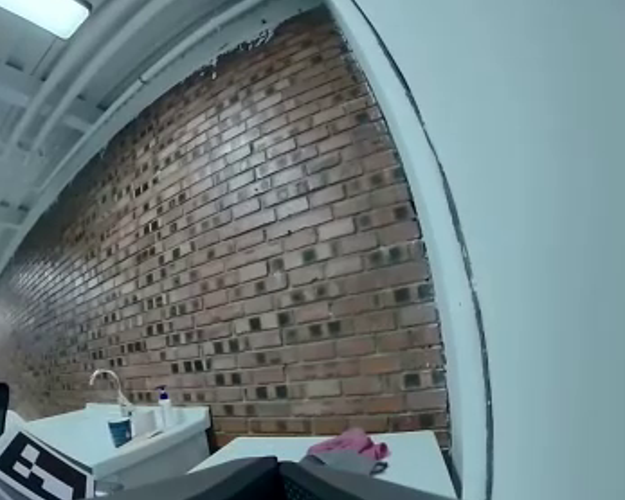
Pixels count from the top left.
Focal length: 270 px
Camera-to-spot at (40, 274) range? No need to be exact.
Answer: 68 inches.
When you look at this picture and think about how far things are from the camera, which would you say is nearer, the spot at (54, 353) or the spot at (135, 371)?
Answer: The spot at (135, 371).
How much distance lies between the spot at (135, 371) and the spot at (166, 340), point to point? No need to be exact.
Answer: 11 inches.
